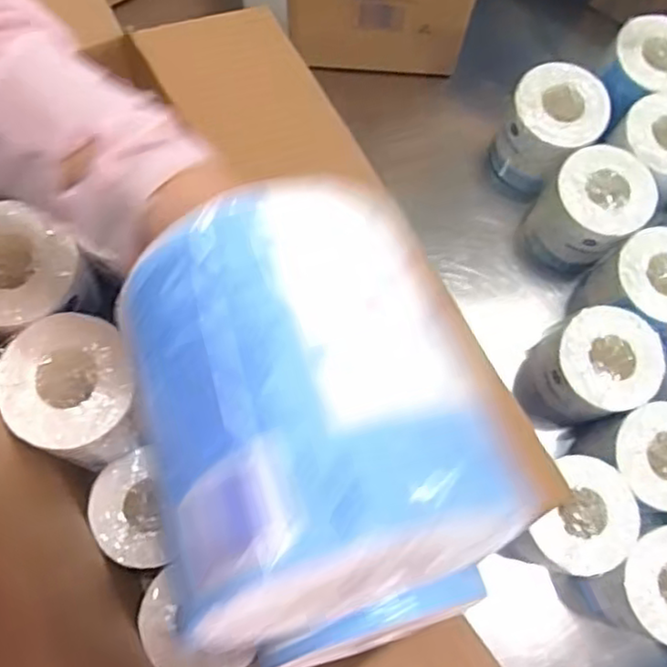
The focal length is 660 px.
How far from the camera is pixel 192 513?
0.525 feet

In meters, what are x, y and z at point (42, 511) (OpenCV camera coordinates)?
(-0.214, 0.131, 0.489)

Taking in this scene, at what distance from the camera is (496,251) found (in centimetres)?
78.0

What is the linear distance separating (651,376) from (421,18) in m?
0.444

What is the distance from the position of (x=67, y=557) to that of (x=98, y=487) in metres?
0.073

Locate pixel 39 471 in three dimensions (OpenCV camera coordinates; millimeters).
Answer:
(-224, 105, 505)

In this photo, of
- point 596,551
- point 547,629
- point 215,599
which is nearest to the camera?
point 215,599

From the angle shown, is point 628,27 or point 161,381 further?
point 628,27

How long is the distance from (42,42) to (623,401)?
1.788 feet

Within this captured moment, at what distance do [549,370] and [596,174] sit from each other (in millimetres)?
205

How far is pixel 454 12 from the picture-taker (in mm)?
708

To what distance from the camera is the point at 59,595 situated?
46.7cm

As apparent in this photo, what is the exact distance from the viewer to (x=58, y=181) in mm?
268

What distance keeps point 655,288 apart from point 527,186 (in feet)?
0.678

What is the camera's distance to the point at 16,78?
0.260 meters

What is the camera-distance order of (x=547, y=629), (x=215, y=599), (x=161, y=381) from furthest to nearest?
1. (x=547, y=629)
2. (x=161, y=381)
3. (x=215, y=599)

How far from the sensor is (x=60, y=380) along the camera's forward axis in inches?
18.77

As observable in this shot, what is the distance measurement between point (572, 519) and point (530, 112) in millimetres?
405

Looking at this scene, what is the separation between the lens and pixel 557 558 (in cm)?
57.5

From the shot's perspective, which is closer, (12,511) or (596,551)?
(12,511)

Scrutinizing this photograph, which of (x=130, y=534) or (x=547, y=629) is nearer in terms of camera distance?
(x=130, y=534)

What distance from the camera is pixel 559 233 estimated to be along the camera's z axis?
0.701m

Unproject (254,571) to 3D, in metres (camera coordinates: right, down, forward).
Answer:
(-0.017, 0.052, 0.145)
